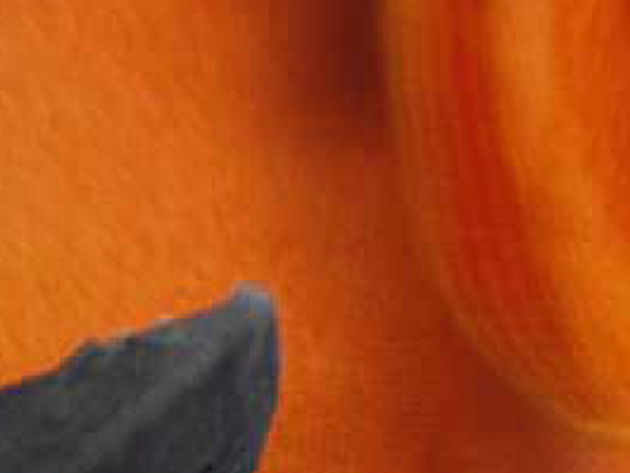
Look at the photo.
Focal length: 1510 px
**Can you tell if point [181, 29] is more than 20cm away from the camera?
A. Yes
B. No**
A

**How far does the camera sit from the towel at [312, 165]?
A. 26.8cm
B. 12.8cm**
A

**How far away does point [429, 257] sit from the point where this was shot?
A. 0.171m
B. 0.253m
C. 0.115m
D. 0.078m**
B

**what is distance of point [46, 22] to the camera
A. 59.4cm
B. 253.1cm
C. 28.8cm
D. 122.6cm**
C

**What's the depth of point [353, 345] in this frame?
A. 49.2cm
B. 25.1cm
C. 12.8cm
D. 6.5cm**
B

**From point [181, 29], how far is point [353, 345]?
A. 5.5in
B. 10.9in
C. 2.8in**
C

